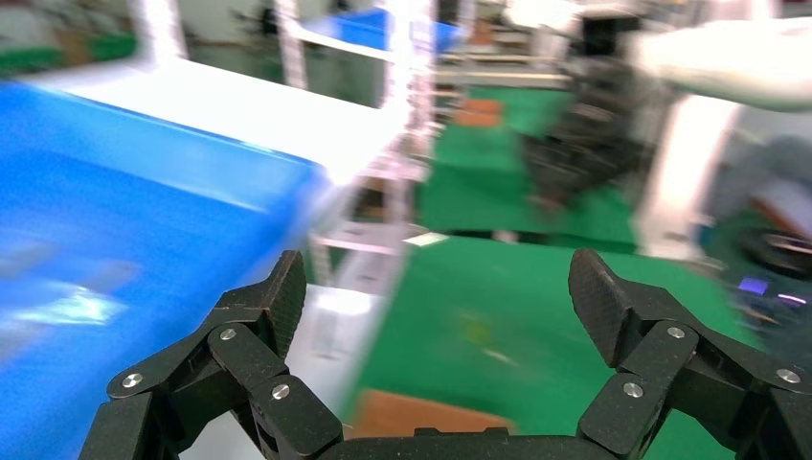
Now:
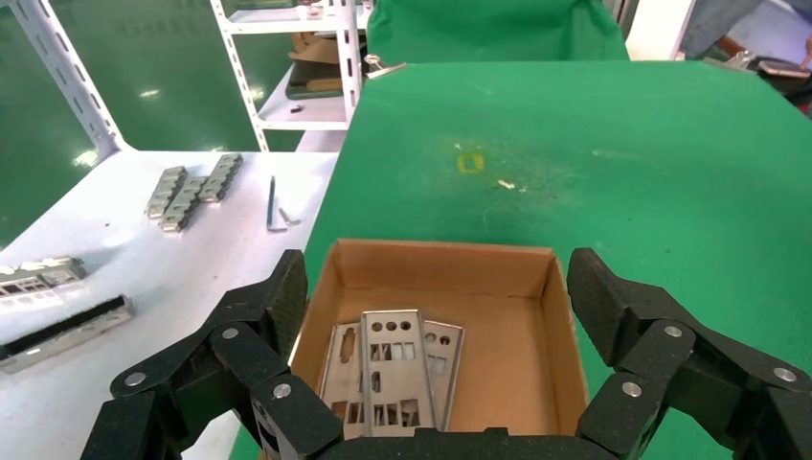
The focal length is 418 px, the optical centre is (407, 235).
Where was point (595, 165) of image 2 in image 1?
[569, 348]
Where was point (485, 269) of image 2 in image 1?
[468, 428]
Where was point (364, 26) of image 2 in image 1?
[421, 179]
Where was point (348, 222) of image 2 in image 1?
[381, 372]
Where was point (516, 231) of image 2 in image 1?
[499, 397]
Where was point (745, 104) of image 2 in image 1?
[701, 308]
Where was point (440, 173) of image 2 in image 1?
[453, 340]
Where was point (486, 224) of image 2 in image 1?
[479, 388]
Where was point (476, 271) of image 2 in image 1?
[461, 428]
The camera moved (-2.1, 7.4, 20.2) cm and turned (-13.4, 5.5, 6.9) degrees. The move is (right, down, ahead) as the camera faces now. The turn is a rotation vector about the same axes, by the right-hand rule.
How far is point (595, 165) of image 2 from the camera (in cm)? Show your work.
Same point in image 1: (569, 348)
Lens distortion: small
Without the rotation = (569, 348) rotated by (13.4, -5.5, -6.9) degrees = (526, 229)
Disparity in x = 526 − 595 = -69 px
Pixels from centre = 526 − 407 = 119 px
Depth = (focal length × move right − pixels from centre × move ahead) ÷ disparity = (418 × (-2.1) − 119 × 20.2) ÷ (-69) = (-877.8 − 2403.8) ÷ (-69) = -3281.6 ÷ (-69) = 47.6 cm
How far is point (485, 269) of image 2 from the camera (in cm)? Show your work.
Same point in image 1: (468, 428)
Lens distortion: small
Without the rotation = (468, 428) rotated by (13.4, -5.5, -6.9) degrees = (440, 312)
Disparity in x = 440 − 485 = -45 px
Pixels from centre = 440 − 407 = 33 px
Depth = (focal length × move right − pixels from centre × move ahead) ÷ disparity = (418 × (-2.1) − 33 × 20.2) ÷ (-45) = (-877.8 − 666.6) ÷ (-45) = -1544.4 ÷ (-45) = 34.3 cm
